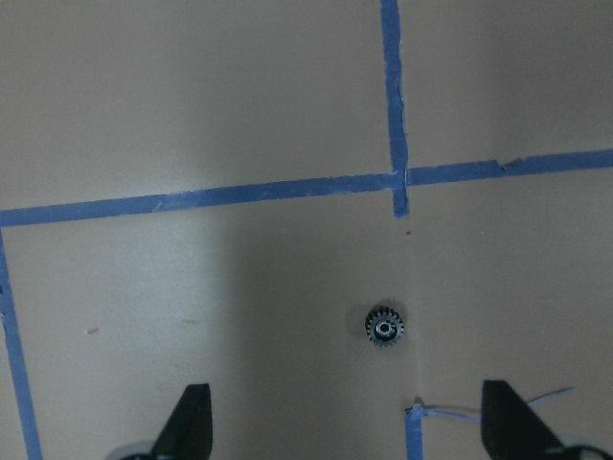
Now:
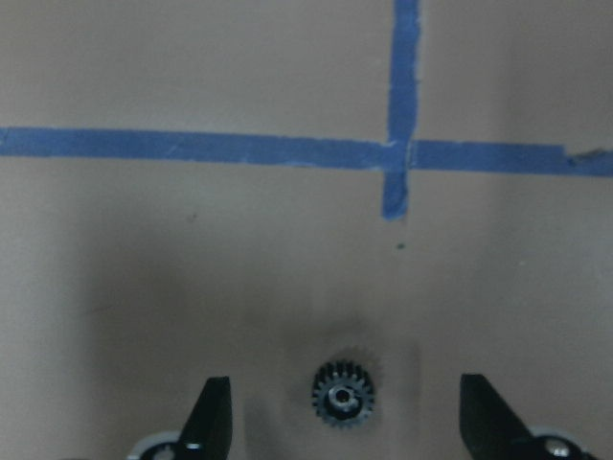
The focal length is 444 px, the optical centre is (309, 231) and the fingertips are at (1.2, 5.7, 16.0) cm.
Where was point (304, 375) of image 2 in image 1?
[359, 318]
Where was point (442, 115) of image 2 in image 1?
[423, 152]
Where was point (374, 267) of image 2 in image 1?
[394, 248]
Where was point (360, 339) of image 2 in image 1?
[390, 292]
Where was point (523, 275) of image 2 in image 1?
[483, 240]
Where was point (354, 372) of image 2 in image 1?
[390, 312]
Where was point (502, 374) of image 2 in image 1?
[478, 302]
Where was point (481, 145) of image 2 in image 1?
[448, 166]
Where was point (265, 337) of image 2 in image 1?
[333, 297]
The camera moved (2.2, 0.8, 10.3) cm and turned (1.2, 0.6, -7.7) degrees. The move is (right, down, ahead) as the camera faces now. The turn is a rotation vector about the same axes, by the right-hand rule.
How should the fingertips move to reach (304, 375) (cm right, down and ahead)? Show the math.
In image 1: (359, 318)
Lens distortion: small
With the camera's turn undone = (359, 318) rotated by (-1.2, -0.6, 7.7) degrees = (342, 333)
Parallax in y = 333 − 375 = -42 px
Pixels from centre = 333 − 231 = 102 px
Depth = (focal length × move down − pixels from centre × move ahead) / parallax = (444 × 0.8 − 102 × 10.3) / (-42) = (355.2 − 1050.6) / (-42) = -695.4 / (-42) = 16.6 cm
Right of the camera = (x − centre x) × depth / focal length = (304 − 309) × 16.6 / 444 = -0.2 cm
Down from the camera = (y − centre y) × depth / focal length = (375 − 231) × 16.6 / 444 = 5.4 cm
Offset = (right, down, depth) − fingertips = (-0.2, 5.4, 16.6) − (1.2, 5.7, 16.0) = (-1.4, -0.3, 0.6) cm
Between the fingers? maybe
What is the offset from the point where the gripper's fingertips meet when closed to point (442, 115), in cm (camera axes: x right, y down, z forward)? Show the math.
In image 1: (423, 152)
Lens distortion: small
With the camera's turn undone = (423, 152) rotated by (-1.2, -0.6, 7.7) degrees = (427, 177)
Parallax in y = 177 − 115 = 62 px
Pixels from centre = 177 − 231 = -54 px
Depth = (focal length × move down − pixels from centre × move ahead) / parallax = (444 × 0.8 − (-54) × 10.3) / 62 = (355.2 − (-556.2)) / 62 = 911.4 / 62 = 14.7 cm
Right of the camera = (x − centre x) × depth / focal length = (442 − 309) × 14.7 / 444 = 4.4 cm
Down from the camera = (y − centre y) × depth / focal length = (115 − 231) × 14.7 / 444 = -3.8 cm
Offset = (right, down, depth) − fingertips = (4.4, -3.8, 14.7) − (1.2, 5.7, 16.0) = (3.2, -9.5, -1.3) cm
Between the fingers? no
